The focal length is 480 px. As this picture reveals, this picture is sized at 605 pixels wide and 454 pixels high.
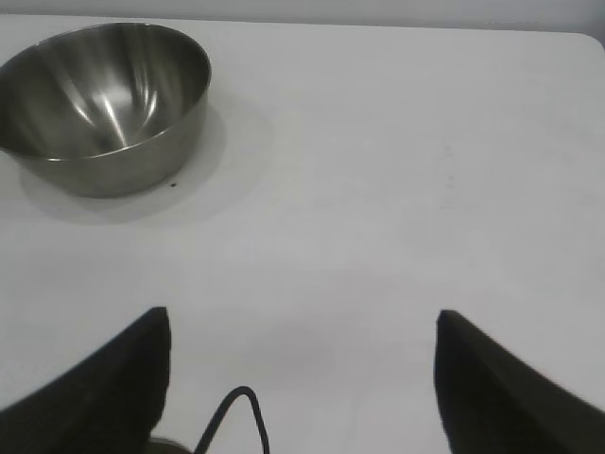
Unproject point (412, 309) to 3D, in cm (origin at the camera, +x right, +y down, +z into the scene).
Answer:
(8.1, 7.1, 36.8)

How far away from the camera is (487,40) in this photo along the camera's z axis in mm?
619

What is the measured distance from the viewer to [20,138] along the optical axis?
0.445 meters

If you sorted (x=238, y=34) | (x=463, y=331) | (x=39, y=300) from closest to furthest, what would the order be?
(x=463, y=331) < (x=39, y=300) < (x=238, y=34)

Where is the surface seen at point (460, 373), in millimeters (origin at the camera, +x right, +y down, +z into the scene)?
(33, 34, 105)

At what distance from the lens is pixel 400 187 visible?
0.452 metres

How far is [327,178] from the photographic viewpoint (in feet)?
1.516

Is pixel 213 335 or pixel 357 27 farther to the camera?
pixel 357 27

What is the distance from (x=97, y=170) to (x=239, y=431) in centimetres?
22.8

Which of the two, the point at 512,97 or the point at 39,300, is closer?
the point at 39,300

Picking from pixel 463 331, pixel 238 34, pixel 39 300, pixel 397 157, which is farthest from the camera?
pixel 238 34

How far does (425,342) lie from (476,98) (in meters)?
0.308

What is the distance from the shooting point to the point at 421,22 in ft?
2.224

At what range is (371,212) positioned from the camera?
43.3cm

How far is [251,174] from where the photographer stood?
46.8 centimetres

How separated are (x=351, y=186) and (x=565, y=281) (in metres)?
0.193

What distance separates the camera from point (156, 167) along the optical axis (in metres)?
0.425

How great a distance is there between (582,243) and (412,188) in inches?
5.76

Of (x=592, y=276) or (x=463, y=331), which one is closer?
(x=463, y=331)

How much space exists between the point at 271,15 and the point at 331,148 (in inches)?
12.29

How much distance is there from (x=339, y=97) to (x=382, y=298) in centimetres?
26.1

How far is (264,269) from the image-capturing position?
396 mm

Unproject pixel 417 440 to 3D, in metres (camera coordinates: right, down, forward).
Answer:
(0.071, 0.142, 0.309)
